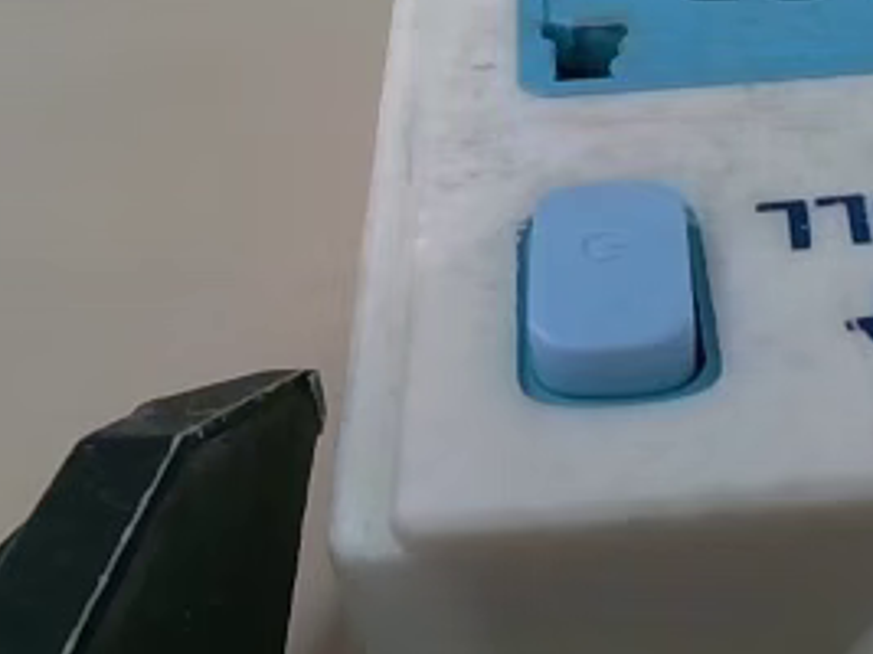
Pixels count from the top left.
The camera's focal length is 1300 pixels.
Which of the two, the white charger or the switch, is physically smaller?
The switch.
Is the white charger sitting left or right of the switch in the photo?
Right.
